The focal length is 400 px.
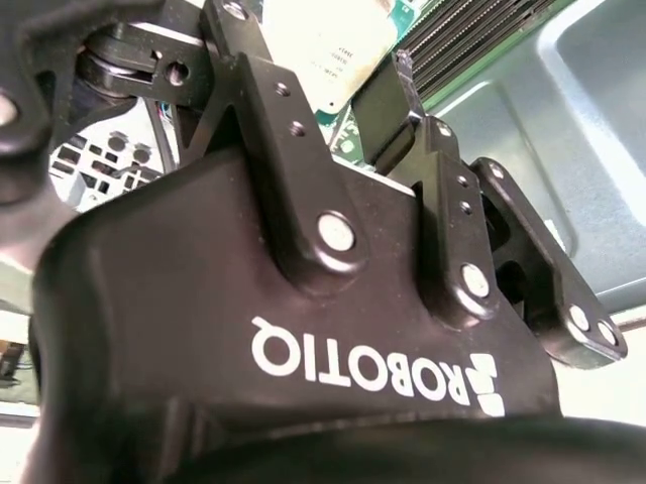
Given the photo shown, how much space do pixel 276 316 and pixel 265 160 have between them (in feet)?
0.100

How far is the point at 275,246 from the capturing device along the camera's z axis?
0.073 meters

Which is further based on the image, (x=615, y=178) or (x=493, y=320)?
(x=615, y=178)

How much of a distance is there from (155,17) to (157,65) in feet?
0.044

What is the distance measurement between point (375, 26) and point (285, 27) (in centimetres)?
3.2

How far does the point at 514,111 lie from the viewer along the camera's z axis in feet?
0.636

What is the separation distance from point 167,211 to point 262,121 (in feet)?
0.092

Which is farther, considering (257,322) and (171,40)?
(171,40)

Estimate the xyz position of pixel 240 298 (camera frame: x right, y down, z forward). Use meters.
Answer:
(-0.013, 0.009, 0.065)

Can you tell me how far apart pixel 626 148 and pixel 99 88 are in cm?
17.9

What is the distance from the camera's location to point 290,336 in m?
0.065

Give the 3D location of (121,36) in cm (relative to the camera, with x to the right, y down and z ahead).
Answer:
(-5.2, -5.3, 10.3)

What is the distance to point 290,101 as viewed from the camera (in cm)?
9.2

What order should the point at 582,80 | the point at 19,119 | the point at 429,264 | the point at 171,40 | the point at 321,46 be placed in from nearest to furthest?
the point at 19,119, the point at 429,264, the point at 171,40, the point at 321,46, the point at 582,80

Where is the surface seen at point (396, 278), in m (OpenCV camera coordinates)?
(0.016, 0.008, 0.085)

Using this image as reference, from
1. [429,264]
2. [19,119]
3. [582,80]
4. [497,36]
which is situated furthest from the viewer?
[497,36]

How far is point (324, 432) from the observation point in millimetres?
58

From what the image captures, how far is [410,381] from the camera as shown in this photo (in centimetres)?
7.2

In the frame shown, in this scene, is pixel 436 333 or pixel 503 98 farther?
pixel 503 98

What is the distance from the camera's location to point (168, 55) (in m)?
0.109

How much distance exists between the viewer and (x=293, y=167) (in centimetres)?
7.7

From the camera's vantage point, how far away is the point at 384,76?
0.156 metres

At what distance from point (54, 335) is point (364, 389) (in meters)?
0.048
